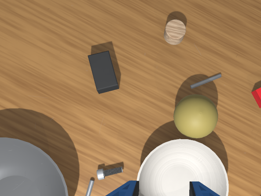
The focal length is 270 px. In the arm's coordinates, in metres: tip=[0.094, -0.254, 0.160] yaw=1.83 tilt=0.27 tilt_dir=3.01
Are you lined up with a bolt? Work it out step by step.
Bolt: at (108, 172)
Spot straight below the gripper: (146, 168)
Gap right in the picture ≈ -0.056 m
Gap up in the picture ≈ -0.008 m
Picture right, in the arm's axes = (cos(yaw), sin(yaw)) = (cos(1.83), sin(1.83)) = (-0.256, 0.967)
Picture up, in the arm's axes = (-sin(yaw), cos(yaw)) = (-0.967, -0.256)
Move = gap right * picture right + gap up * picture up = -0.056 * (-0.256, 0.967) + (-0.008) * (-0.967, -0.256) = (0.022, -0.052) m
New position = tip + move = (0.094, -0.254) + (0.022, -0.052) = (0.116, -0.306) m
Length of the move = sqrt(0.022^2 + (-0.052)^2) = 0.056 m
Lined up (within 0.02 m)? 0.056 >= 0.02, so no
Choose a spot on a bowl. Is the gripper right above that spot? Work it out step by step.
Bowl: at (181, 169)
Spot straight below the gripper: (146, 168)
Gap right in the picture ≈ 0.055 m
Gap up in the picture ≈ -0.002 m
Picture right, in the arm's axes = (cos(yaw), sin(yaw)) = (cos(1.83), sin(1.83)) = (-0.256, 0.967)
Picture up, in the arm's axes = (-sin(yaw), cos(yaw)) = (-0.967, -0.256)
Move = gap right * picture right + gap up * picture up = 0.055 * (-0.256, 0.967) + (-0.002) * (-0.967, -0.256) = (-0.012, 0.054) m
New position = tip + move = (0.094, -0.254) + (-0.012, 0.054) = (0.082, -0.200) m
Length of the move = sqrt((-0.012)^2 + 0.054^2) = 0.055 m
Lined up (within 0.02 m)? 0.055 >= 0.02, so no
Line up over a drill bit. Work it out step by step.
Drill bit: at (88, 193)
Spot straight below the gripper: (146, 168)
Gap right in the picture ≈ -0.084 m
Gap up in the picture ≈ -0.039 m
Picture right, in the arm's axes = (cos(yaw), sin(yaw)) = (cos(1.83), sin(1.83)) = (-0.256, 0.967)
Picture up, in the arm's axes = (-sin(yaw), cos(yaw)) = (-0.967, -0.256)
Move = gap right * picture right + gap up * picture up = -0.084 * (-0.256, 0.967) + (-0.039) * (-0.967, -0.256) = (0.059, -0.071) m
New position = tip + move = (0.094, -0.254) + (0.059, -0.071) = (0.153, -0.325) m
Length of the move = sqrt(0.059^2 + (-0.071)^2) = 0.092 m
Already lined up (within 0.02 m)? 0.092 >= 0.02, so no
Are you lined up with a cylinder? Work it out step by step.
Cylinder: at (174, 32)
Spot straight below the gripper: (146, 168)
Gap right in the picture ≈ 0.041 m
Gap up in the picture ≈ 0.215 m
Picture right, in the arm's axes = (cos(yaw), sin(yaw)) = (cos(1.83), sin(1.83)) = (-0.256, 0.967)
Picture up, in the arm's axes = (-sin(yaw), cos(yaw)) = (-0.967, -0.256)
Move = gap right * picture right + gap up * picture up = 0.041 * (-0.256, 0.967) + 0.215 * (-0.967, -0.256) = (-0.218, -0.015) m
New position = tip + move = (0.094, -0.254) + (-0.218, -0.015) = (-0.124, -0.269) m
Length of the move = sqrt((-0.218)^2 + (-0.015)^2) = 0.219 m
Lined up (within 0.02 m)? 0.219 >= 0.02, so no
